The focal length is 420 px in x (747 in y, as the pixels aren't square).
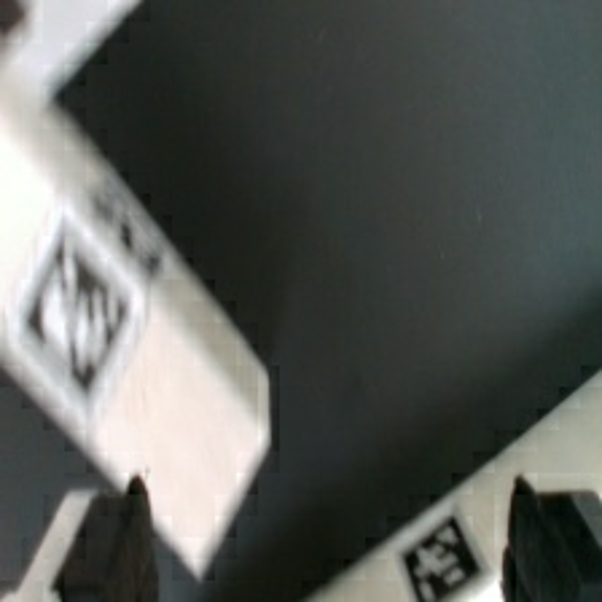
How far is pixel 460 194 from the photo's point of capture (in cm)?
14.3

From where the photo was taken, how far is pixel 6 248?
0.103 m

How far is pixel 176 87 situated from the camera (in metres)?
0.131

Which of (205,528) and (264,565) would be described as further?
(264,565)

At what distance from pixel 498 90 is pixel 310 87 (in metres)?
0.062

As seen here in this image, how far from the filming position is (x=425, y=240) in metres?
0.144

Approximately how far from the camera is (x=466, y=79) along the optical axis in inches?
5.44

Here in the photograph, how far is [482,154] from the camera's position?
0.142 m

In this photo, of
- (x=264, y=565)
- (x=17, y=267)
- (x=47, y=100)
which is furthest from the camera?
(x=264, y=565)

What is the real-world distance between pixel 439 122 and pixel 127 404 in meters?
0.106

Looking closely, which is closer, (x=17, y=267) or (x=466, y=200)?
(x=17, y=267)

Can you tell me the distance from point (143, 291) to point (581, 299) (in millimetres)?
146

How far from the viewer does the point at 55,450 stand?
0.462 feet

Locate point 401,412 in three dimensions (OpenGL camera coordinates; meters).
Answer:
(0.034, -0.023, -0.150)

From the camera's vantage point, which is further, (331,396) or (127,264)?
(331,396)

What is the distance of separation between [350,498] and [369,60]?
0.279 ft

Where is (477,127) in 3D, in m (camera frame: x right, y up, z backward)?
(0.057, 0.031, -0.140)

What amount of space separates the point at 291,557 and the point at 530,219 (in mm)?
107

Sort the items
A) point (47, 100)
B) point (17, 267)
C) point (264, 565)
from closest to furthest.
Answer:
point (17, 267)
point (47, 100)
point (264, 565)

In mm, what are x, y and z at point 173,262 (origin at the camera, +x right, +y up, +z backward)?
(-41, 6, -133)

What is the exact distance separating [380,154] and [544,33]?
5.8 cm

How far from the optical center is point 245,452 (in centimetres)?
11.5

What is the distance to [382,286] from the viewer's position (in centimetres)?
14.4
